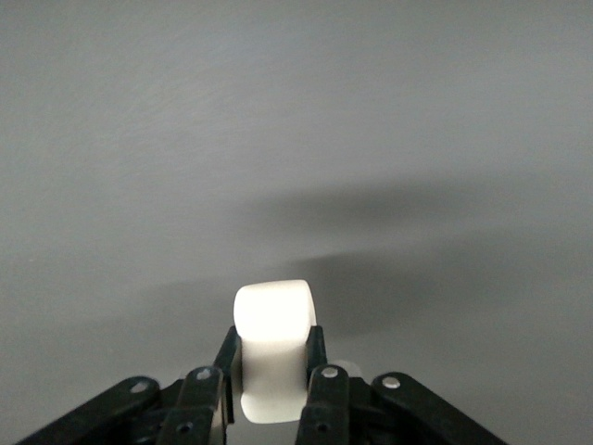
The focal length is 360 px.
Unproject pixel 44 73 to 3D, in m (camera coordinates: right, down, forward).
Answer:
(-0.168, -0.101, 0.235)

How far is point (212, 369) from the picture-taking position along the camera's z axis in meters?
0.123

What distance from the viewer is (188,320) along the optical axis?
272mm

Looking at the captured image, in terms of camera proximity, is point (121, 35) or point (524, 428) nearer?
point (121, 35)

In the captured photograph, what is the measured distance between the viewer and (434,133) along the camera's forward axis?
0.251 meters

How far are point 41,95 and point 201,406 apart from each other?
0.801ft

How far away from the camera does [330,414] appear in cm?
9.1

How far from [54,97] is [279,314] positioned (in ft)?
0.710

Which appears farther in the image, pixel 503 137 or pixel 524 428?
pixel 524 428

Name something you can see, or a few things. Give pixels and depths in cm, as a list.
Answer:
- bun (271,320): 14.9 cm

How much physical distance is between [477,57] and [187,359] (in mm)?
304

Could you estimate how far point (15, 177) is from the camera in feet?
0.810

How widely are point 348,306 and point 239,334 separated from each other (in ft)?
0.459

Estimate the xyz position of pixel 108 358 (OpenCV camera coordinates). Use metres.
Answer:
(-0.148, 0.102, 0.276)

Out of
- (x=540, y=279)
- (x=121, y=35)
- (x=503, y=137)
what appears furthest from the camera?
(x=540, y=279)

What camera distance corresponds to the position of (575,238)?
27.0 cm

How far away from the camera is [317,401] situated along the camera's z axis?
0.326 feet

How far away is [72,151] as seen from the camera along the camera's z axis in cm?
24.5
